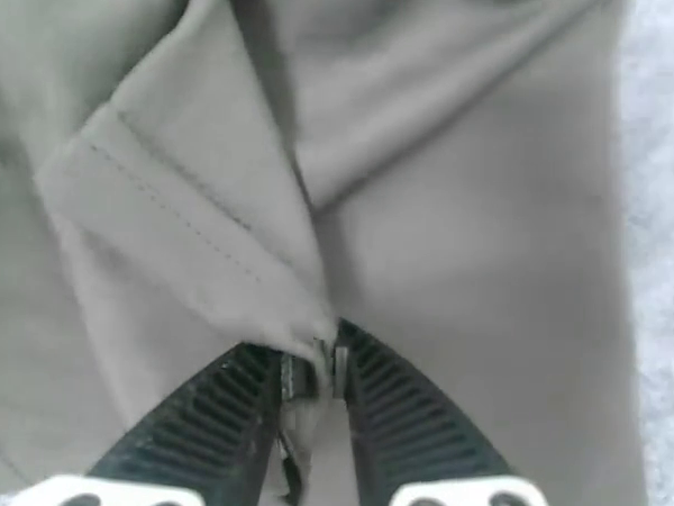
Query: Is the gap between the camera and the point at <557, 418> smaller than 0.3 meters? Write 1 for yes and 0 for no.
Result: 1
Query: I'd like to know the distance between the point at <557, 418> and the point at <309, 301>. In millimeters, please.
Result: Approximately 82 millimeters
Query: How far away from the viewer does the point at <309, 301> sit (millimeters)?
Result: Approximately 124 millimeters
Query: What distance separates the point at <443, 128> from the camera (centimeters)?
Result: Approximately 11.9 centimeters
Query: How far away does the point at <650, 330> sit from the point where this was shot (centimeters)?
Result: Approximately 14.4 centimeters
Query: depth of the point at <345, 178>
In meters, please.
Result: Approximately 0.121 meters
